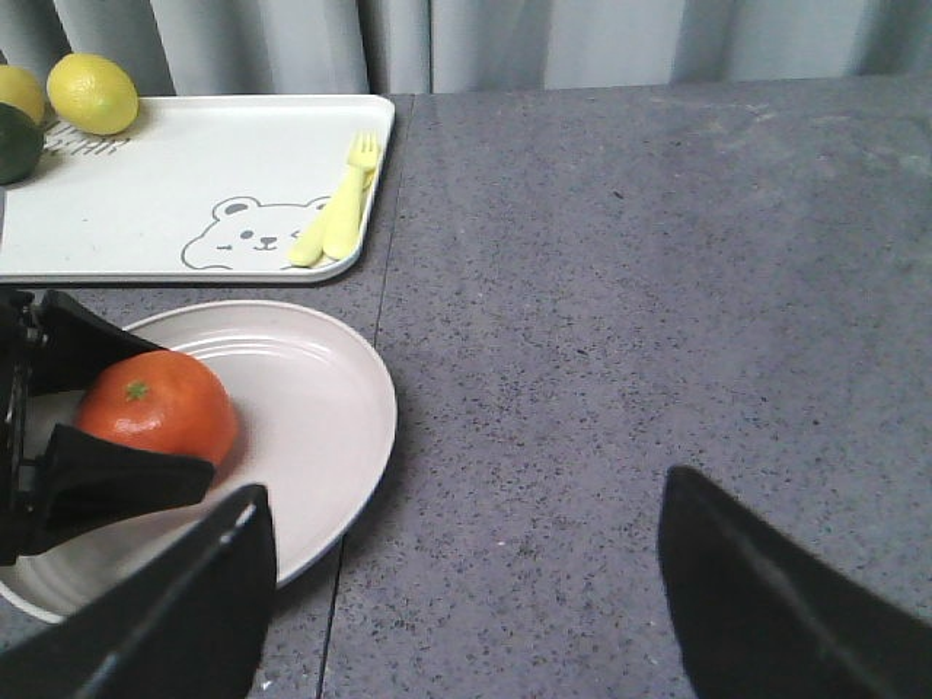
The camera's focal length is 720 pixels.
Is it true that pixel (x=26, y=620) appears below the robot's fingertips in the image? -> yes
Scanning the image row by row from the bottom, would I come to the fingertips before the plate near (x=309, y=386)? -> yes
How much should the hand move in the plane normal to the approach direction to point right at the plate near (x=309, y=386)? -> 8.9cm left, then 9.6cm down
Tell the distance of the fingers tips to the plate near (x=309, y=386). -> 29.4cm
